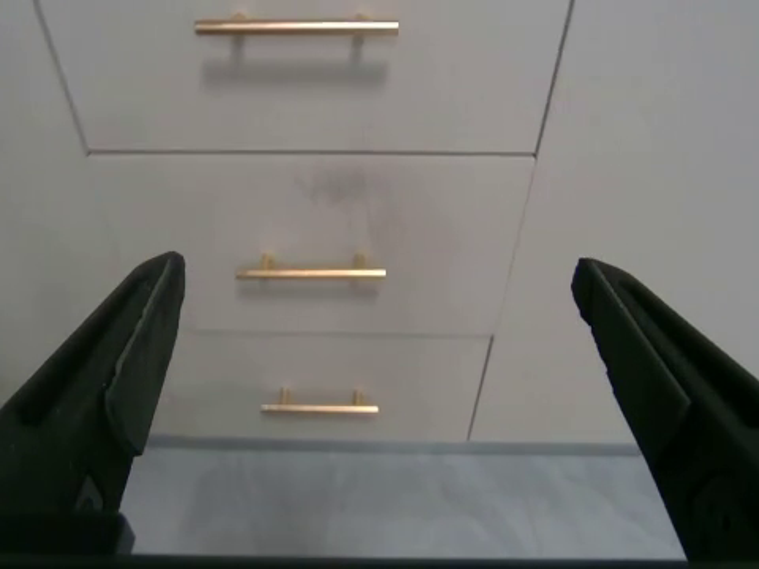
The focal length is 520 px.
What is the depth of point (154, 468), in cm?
80.1
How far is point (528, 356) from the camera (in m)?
0.592
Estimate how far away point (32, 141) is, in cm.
43.2
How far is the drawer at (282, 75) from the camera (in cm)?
39.6
